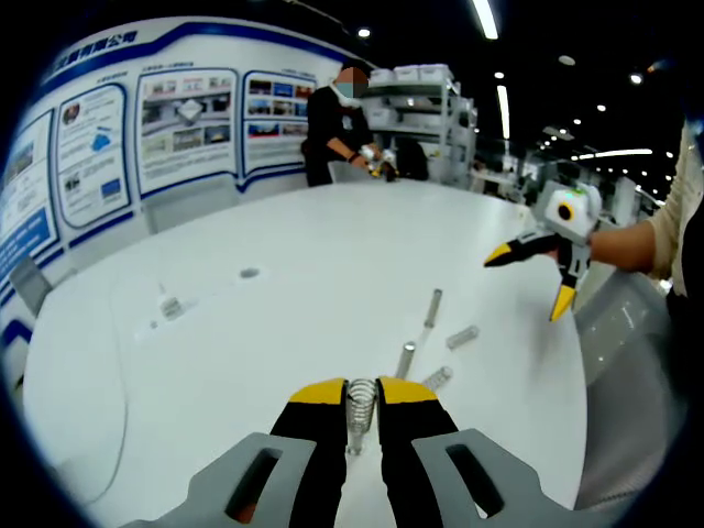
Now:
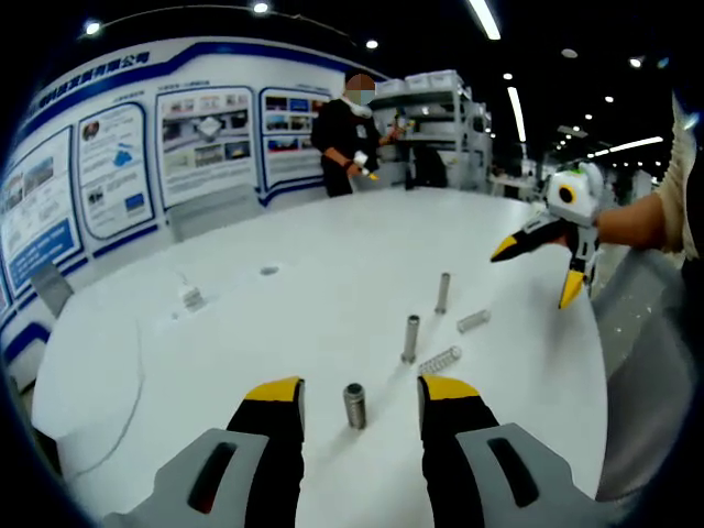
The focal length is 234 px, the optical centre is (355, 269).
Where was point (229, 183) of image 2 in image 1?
[207, 168]
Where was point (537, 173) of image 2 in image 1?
[518, 169]
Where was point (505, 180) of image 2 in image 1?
[485, 176]
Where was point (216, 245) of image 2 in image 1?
[192, 240]
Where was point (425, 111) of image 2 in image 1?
[410, 102]
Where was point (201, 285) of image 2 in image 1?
[180, 290]
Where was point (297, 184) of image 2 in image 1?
[275, 170]
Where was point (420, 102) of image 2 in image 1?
[407, 94]
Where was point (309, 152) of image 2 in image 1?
[290, 138]
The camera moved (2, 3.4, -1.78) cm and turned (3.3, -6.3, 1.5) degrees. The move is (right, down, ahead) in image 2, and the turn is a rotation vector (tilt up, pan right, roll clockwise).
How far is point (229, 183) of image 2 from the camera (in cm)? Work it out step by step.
In image 1: (207, 168)
Lens distortion: too large to triangulate
Depth by eye ≈ 176.0 cm
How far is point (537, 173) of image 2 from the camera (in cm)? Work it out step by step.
In image 1: (518, 169)
Lens distortion: too large to triangulate
Depth by eye ≈ 397.9 cm
